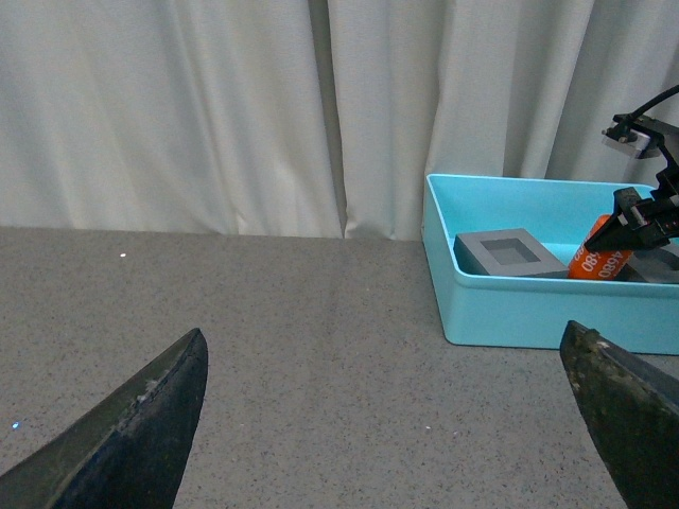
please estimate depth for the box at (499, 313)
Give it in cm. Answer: 43.0 centimeters.
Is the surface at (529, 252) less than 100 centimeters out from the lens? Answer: Yes.
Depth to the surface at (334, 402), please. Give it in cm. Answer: 40.1 centimeters.
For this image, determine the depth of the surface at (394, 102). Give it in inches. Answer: 21.4 inches.
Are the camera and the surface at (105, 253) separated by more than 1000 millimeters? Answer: No.
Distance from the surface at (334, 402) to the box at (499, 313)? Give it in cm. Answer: 18.8 centimeters.
